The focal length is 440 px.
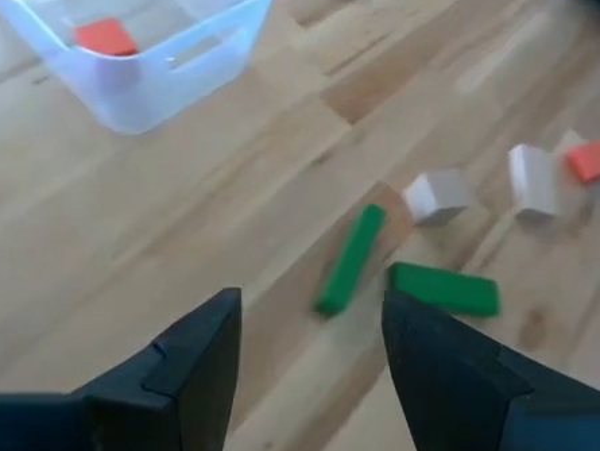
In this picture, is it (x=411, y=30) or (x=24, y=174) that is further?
(x=411, y=30)

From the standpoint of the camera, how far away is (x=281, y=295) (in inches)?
10.90

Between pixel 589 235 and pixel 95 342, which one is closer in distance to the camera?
pixel 95 342

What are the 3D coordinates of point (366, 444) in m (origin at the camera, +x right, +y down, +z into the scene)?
(0.038, 0.128, 0.253)

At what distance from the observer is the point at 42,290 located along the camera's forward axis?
0.785 feet

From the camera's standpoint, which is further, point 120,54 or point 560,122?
point 560,122

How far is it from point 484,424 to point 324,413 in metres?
0.203

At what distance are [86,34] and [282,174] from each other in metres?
0.158

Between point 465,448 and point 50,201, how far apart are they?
26.7cm

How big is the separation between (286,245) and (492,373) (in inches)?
8.99

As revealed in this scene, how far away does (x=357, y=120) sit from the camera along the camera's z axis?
353 mm

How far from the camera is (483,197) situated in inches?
13.96

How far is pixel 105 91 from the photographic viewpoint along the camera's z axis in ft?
0.826

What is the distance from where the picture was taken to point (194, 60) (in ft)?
0.888

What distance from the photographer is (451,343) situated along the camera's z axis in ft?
0.253

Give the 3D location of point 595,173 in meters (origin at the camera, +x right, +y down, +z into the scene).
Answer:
(0.252, -0.044, 0.383)

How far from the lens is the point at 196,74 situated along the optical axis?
285mm

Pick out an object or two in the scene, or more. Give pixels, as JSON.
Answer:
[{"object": "clear tub", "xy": [136, 49]}]
